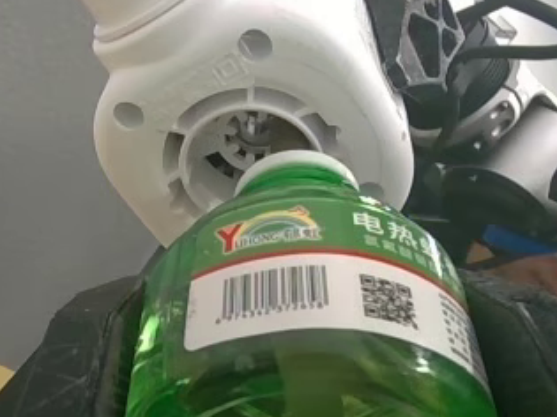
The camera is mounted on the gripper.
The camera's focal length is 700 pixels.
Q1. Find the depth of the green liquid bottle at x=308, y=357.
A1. ~6.6 centimetres

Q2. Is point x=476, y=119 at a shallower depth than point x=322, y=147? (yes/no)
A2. no

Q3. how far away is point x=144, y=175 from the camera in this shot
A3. ~13.5 centimetres

